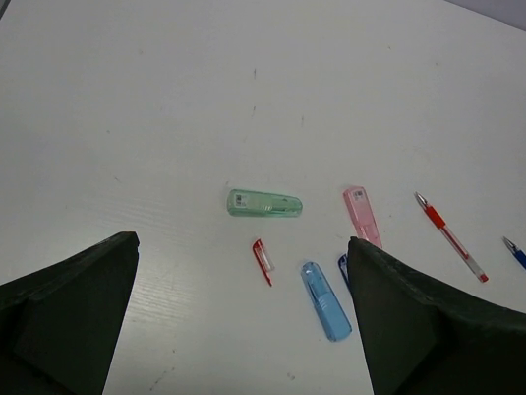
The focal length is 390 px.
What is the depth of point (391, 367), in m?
0.10
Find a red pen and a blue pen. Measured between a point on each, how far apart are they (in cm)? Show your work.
Red pen: at (429, 209), depth ~ 48.5 cm
Blue pen: at (516, 251), depth ~ 49.9 cm
Offset in the image plane ~ 13.4 cm
Depth offset = 49.9 - 48.5 = 1.4 cm
Straight-line distance = sqrt(offset in the image plane**2 + depth offset**2) = sqrt(13.4**2 + 1.4**2) = 13.5 cm
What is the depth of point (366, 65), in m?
0.54
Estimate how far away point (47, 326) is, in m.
0.09
